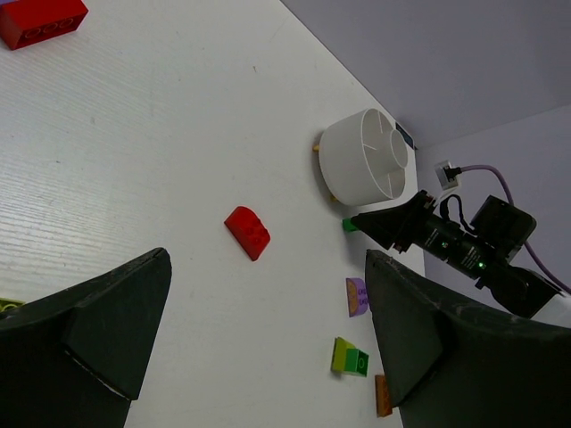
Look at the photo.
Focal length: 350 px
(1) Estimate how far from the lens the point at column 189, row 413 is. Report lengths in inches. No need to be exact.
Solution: 13 inches
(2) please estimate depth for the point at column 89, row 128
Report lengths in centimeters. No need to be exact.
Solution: 31 centimeters
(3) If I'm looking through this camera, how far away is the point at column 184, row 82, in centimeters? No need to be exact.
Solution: 40 centimeters
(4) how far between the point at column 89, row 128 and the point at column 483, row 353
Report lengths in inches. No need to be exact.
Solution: 13 inches
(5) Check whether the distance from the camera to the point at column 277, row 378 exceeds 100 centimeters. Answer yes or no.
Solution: no
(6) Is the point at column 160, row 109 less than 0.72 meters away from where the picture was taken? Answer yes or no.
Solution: yes
